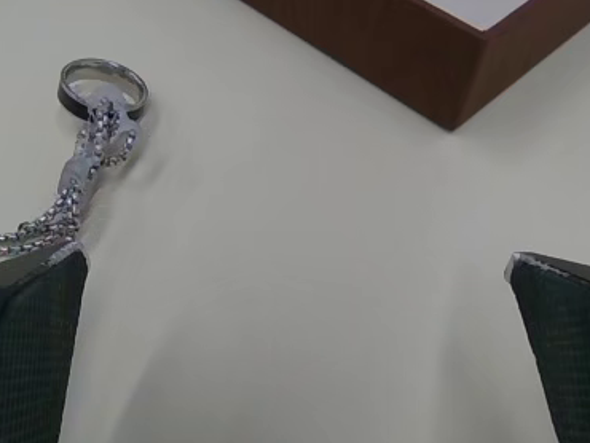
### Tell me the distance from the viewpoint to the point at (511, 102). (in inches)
~6.8 in

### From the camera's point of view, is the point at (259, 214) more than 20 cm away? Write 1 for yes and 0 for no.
0

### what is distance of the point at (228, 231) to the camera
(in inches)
~5.4 in

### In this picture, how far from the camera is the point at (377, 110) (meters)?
~0.168 m

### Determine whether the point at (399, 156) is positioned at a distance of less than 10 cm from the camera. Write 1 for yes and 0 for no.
0

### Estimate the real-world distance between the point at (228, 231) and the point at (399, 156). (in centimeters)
~4.9 cm

